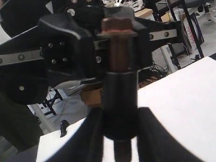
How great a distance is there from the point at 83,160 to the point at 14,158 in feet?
2.460

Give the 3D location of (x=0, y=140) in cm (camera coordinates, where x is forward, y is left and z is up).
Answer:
(256.5, 114.0, -62.3)

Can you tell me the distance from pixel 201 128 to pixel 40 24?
422 millimetres

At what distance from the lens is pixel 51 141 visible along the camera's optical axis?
2.357ft

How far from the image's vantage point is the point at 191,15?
7.896ft

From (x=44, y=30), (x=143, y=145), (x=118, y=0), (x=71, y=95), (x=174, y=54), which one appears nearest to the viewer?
(x=143, y=145)

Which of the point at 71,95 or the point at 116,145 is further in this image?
the point at 71,95

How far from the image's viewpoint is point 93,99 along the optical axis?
7.052 ft

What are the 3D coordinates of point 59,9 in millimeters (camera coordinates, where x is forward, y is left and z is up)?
(194, 42, 61)

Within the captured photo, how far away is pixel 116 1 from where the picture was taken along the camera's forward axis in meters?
1.969

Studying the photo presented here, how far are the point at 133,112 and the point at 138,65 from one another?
0.88 inches

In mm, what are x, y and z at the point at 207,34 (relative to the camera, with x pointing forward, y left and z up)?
(2635, -1179, 550)

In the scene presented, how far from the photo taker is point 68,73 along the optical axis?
0.132 m

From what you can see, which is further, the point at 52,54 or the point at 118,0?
the point at 118,0

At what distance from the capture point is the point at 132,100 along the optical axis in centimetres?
10.8

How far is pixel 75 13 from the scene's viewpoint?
7.18 inches

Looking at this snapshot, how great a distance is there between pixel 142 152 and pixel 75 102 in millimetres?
2724

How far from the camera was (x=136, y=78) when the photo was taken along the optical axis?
0.107 m

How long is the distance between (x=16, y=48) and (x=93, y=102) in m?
2.007

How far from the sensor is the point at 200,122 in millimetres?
489

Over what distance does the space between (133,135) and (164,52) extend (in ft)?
6.490

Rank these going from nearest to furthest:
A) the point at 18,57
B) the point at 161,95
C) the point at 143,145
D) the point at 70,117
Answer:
the point at 143,145
the point at 18,57
the point at 161,95
the point at 70,117
